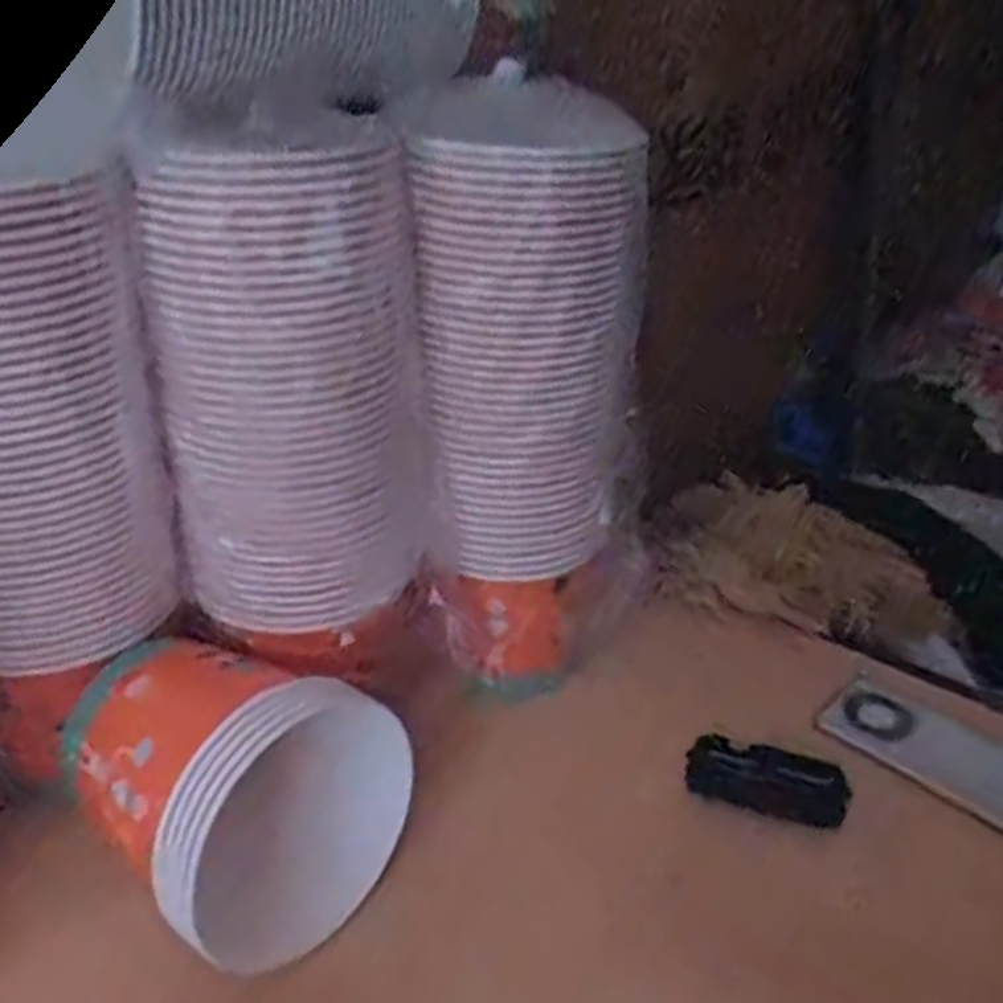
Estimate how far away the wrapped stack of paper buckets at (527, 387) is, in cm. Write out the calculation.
Endpoints: (531, 77), (531, 693)
Physical size ≈ 44.0 cm
Apparent size = 693 - 77 = 616 px
Focal length ≈ 970 px
Depth = focal length × physical size / apparent size = 970 × 44.0 / 616 = 69.3 cm
